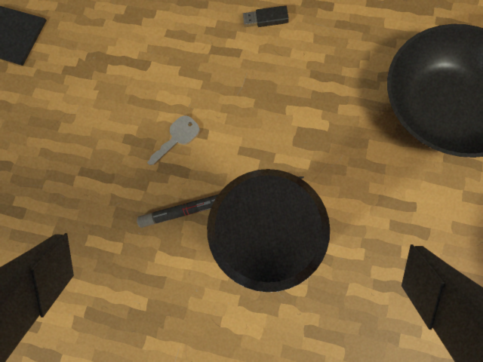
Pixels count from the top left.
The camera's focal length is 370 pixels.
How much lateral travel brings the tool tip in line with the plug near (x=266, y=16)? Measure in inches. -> Roughly 0.8 in right for the plug near (x=266, y=16).
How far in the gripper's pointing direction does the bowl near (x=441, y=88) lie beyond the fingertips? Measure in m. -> Something like 0.212 m.
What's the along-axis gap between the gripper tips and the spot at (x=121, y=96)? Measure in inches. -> The spot at (x=121, y=96): 9.1 in.
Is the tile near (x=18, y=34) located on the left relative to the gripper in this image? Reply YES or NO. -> YES
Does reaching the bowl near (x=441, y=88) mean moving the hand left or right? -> Right, I think.
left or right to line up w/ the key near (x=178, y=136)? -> For the key near (x=178, y=136), it's left.
